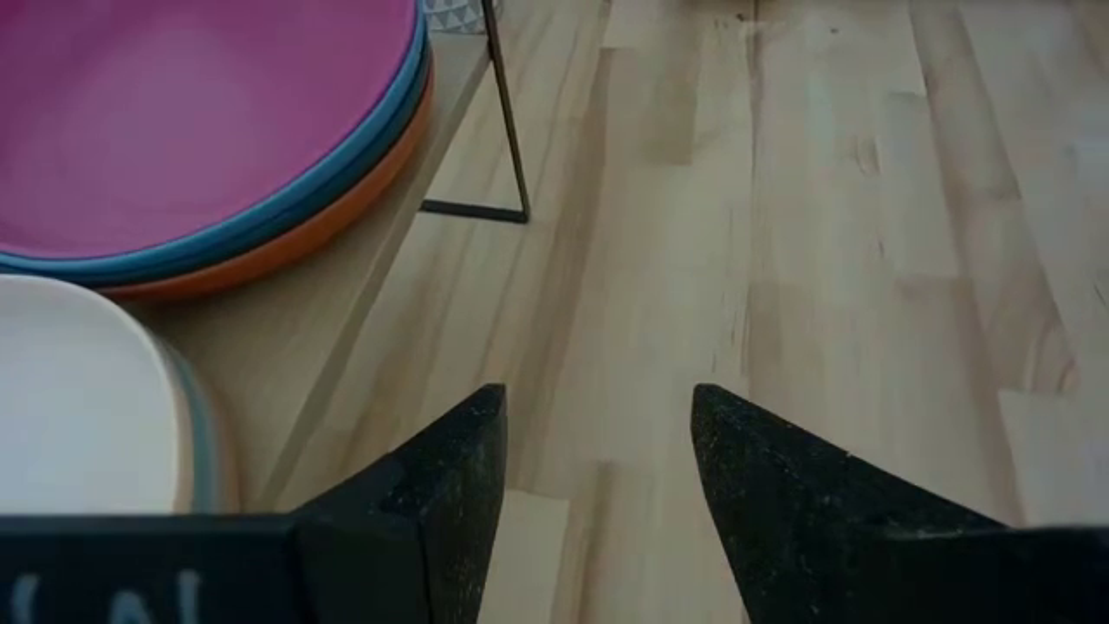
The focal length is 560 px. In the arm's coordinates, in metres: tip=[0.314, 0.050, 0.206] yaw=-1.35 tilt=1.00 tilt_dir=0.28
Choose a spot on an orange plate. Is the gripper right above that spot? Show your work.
Orange plate: pixel (271, 257)
Where the gripper would land: (620, 608)
Gap right in the image ~ -0.112 m
Gap up in the image ~ 0.080 m
Image right, in the arm's axes = (cos(yaw), sin(yaw)) = (cos(-1.35), sin(-1.35)) = (0.219, -0.976)
Image up, in the arm's axes = (-sin(yaw), cos(yaw)) = (0.976, 0.219)
Move = gap right * image right + gap up * image up = -0.112 * (0.219, -0.976) + 0.080 * (0.976, 0.219) = (0.054, 0.127) m
Target = tip + move = (0.314, 0.050) + (0.054, 0.127) = (0.368, 0.177) m
Length of the move = sqrt(0.054**2 + 0.127**2) = 0.138 m
Lined up (within 0.02 m)? 0.138 >= 0.02, so no
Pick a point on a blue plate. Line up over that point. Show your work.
Blue plate: pixel (113, 269)
Where the gripper would land: (620, 608)
Gap right in the image ~ -0.148 m
Gap up in the image ~ 0.062 m
Image right, in the arm's axes = (cos(yaw), sin(yaw)) = (cos(-1.35), sin(-1.35)) = (0.219, -0.976)
Image up, in the arm's axes = (-sin(yaw), cos(yaw)) = (0.976, 0.219)
Move = gap right * image right + gap up * image up = -0.148 * (0.219, -0.976) + 0.062 * (0.976, 0.219) = (0.028, 0.158) m
Target = tip + move = (0.314, 0.050) + (0.028, 0.158) = (0.342, 0.208) m
Length of the move = sqrt(0.028**2 + 0.158**2) = 0.160 m
Lined up before the move (within 0.02 m)? 0.160 >= 0.02, so no
